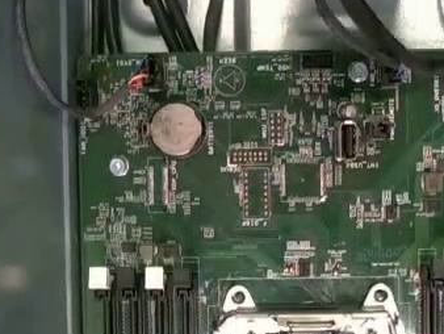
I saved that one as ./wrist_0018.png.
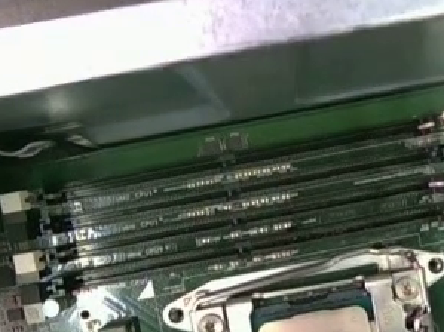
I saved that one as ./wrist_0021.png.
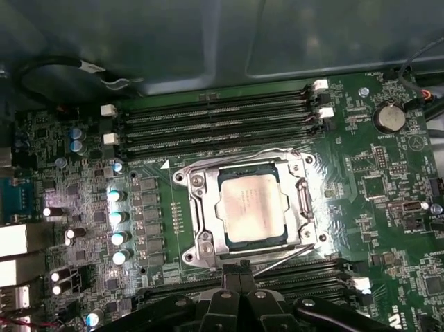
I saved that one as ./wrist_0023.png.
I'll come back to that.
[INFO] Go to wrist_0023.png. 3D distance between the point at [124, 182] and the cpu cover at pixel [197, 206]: 5 cm.
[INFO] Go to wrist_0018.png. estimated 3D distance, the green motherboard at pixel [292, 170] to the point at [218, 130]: 3 cm.
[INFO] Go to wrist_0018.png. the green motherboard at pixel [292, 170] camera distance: 20 cm.
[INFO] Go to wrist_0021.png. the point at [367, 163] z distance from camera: 20 cm.
